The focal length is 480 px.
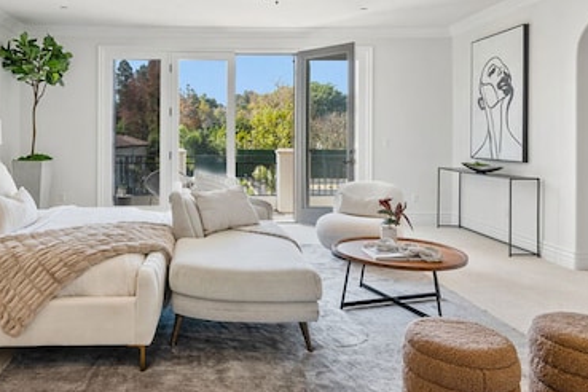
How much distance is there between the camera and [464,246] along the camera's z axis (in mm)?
5677

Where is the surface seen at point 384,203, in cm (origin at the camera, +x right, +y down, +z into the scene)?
(62, 4, 359)

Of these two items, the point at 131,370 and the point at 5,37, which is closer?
the point at 131,370

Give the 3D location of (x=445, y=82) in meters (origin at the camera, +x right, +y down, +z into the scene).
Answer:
(2.00, -1.57, 6.75)

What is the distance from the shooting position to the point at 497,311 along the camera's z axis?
3.65m

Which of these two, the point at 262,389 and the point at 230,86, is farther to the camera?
the point at 230,86

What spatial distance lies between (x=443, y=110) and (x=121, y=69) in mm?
4374

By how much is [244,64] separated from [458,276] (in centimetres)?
373

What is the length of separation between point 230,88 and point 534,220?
376cm

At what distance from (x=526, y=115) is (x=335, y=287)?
294cm

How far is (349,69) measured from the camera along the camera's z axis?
5.84m

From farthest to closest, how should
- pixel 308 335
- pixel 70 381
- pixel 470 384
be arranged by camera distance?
pixel 308 335
pixel 70 381
pixel 470 384

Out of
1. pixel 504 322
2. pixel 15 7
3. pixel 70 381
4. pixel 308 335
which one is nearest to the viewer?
pixel 70 381

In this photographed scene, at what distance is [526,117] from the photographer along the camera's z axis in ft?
17.5

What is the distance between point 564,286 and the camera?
14.3 feet

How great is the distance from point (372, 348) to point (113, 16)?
4549 mm

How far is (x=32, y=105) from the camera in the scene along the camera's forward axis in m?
5.66

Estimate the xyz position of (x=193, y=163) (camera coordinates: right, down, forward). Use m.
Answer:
(-1.37, -0.45, 6.29)

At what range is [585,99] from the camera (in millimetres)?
4731

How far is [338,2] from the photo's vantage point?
5.12 metres

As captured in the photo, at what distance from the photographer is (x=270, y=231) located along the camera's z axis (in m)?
3.54

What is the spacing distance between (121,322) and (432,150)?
5339 mm

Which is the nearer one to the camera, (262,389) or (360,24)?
(262,389)
